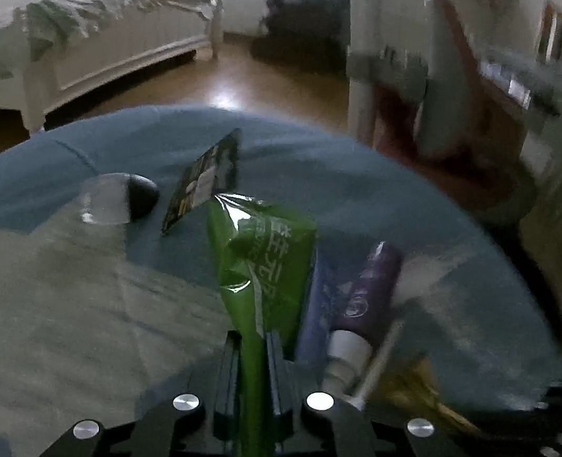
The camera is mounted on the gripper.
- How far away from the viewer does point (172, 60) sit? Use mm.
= 2240
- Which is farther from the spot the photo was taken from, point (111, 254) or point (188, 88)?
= point (188, 88)
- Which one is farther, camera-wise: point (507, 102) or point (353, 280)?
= point (507, 102)
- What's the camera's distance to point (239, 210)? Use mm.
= 155
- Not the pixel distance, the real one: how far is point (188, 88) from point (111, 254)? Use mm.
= 1976
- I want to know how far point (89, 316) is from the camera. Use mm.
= 140
